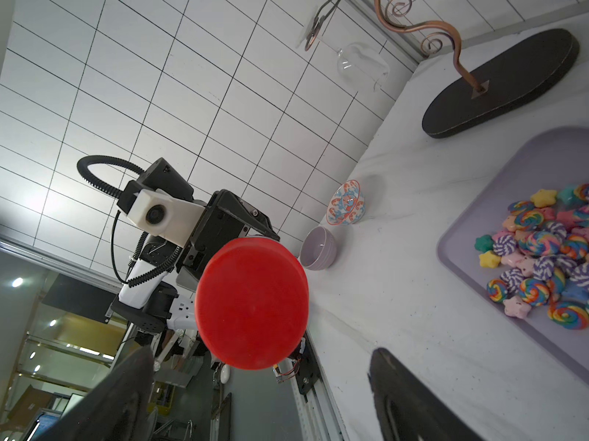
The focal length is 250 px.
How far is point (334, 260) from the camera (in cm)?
65.9
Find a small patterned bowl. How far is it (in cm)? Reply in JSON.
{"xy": [345, 215], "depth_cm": 65.6}
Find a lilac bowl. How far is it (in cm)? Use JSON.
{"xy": [320, 258], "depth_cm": 61.6}
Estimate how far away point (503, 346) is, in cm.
29.4
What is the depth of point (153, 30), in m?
0.625
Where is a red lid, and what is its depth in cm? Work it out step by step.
Position in the image: (252, 300)
Opposite edges: (194, 303), (308, 303)
Size in pixels = 308 - 194 = 114 px
Real size ≈ 6.0 cm
Depth = focal length * real size / size in pixels = 250 * 6.0 / 114 = 13.2 cm
